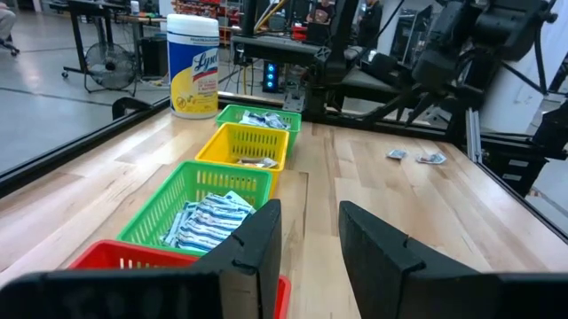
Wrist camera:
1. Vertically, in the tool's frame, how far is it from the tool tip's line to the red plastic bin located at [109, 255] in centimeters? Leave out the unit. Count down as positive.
9.3
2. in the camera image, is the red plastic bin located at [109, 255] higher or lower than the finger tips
lower
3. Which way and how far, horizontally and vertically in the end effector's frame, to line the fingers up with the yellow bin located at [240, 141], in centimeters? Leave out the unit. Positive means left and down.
[9.5, 8.5]
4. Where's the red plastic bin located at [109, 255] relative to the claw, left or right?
left
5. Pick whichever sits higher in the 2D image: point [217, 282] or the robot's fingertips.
the robot's fingertips
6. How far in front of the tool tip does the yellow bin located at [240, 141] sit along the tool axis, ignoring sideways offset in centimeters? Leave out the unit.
39.9
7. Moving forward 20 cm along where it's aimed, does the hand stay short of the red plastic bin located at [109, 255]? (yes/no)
no
